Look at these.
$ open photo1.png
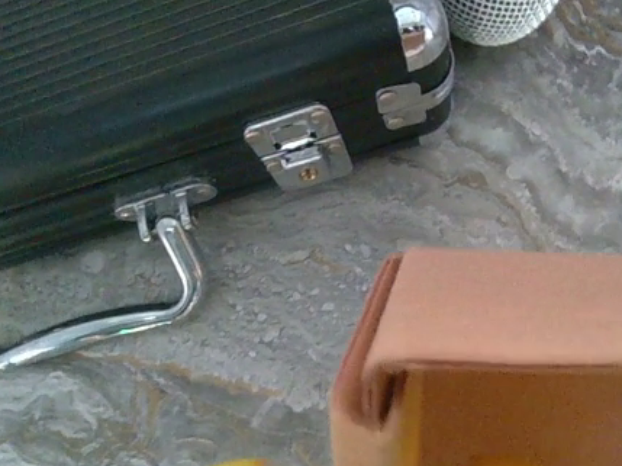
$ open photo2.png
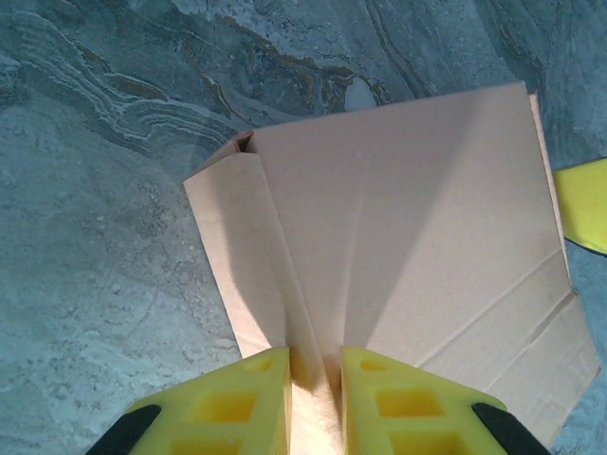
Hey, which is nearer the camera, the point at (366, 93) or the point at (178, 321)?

Checking the point at (366, 93) against the point at (178, 321), the one with less depth is the point at (178, 321).

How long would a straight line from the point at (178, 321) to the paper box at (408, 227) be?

distance from the point at (178, 321) to the paper box at (408, 227) is roughly 7.4 cm

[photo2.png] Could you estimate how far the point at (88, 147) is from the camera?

The distance between the lens and the point at (88, 147) is 10.1 cm.

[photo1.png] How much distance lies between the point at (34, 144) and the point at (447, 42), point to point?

Straight-line distance, the point at (34, 144) to the point at (447, 42): 12.5 cm.

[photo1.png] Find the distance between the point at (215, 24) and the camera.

The point at (215, 24) sits 17.2 cm from the camera.

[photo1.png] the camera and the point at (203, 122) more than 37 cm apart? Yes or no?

no

